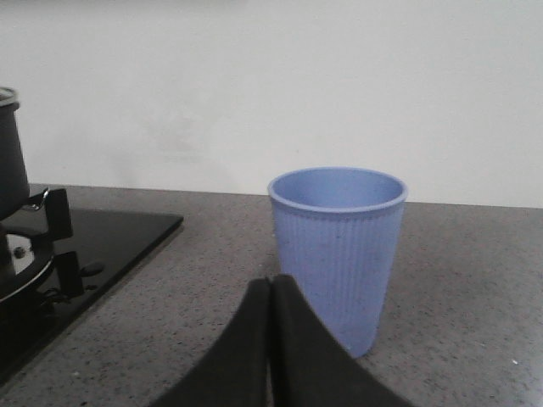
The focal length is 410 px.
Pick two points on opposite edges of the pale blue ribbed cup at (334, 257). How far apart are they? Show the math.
True size ≈ 6.6 cm
Edges: (278, 246), (389, 268)
Apparent size = sqrt((389 - 278)^2 + (268 - 246)^2) = 113 px
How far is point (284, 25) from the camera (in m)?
0.49
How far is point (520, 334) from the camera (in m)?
0.28
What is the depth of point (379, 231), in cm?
22.1
